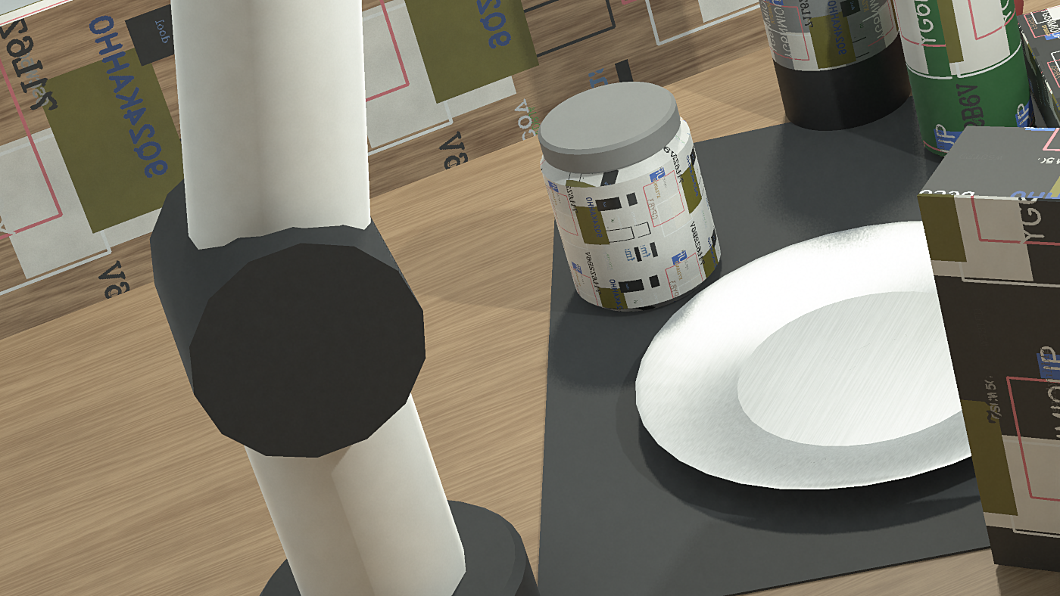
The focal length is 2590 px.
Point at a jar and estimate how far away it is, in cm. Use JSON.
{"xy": [628, 197], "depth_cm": 134.9}
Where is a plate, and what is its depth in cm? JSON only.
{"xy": [811, 367], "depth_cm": 129.5}
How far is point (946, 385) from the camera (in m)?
1.252
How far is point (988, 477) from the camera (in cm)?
110.5
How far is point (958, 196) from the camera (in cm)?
102.9
